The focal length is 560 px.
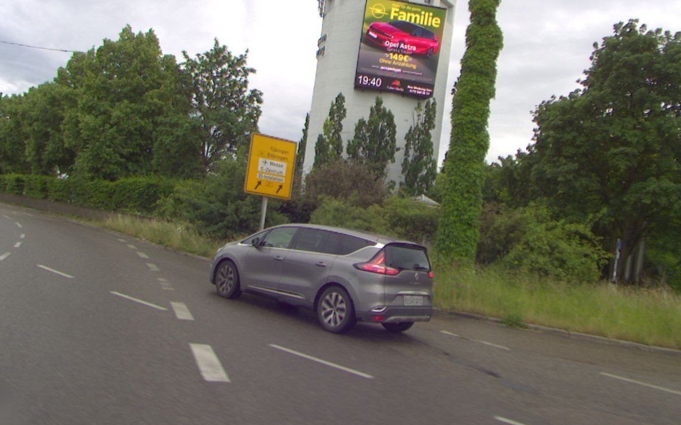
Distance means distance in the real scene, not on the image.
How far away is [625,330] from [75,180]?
3769 cm

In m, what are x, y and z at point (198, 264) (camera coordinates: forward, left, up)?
(17.29, 4.43, -1.54)

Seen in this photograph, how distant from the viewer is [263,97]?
115 ft

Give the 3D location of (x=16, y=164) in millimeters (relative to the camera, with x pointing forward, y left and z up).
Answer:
(53880, 31680, 4457)

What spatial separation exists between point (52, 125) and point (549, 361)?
44289 millimetres

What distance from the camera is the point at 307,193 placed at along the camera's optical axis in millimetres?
25362

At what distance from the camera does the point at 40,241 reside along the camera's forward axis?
669 inches

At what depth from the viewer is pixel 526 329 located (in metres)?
13.4

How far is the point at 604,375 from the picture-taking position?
358 inches

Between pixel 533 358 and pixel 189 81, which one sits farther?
pixel 189 81

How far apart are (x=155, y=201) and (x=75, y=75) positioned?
68.0ft

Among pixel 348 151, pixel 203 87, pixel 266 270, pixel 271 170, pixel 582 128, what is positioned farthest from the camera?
pixel 348 151

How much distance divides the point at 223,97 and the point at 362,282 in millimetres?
27541

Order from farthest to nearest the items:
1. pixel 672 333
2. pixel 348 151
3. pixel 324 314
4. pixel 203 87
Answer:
pixel 348 151 > pixel 203 87 > pixel 672 333 > pixel 324 314

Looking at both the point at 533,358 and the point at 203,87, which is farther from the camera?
the point at 203,87

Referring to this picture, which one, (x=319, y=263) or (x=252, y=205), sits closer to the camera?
(x=319, y=263)

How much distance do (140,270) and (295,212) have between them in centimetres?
1523

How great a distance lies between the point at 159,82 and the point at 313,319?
109 ft

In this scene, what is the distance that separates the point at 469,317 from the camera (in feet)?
45.0

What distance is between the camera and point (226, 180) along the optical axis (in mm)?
19911

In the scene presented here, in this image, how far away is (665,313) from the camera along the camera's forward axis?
14469 millimetres

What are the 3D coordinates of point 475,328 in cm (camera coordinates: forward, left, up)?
(1250, -296, -247)

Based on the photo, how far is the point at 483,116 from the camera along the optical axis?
1791cm
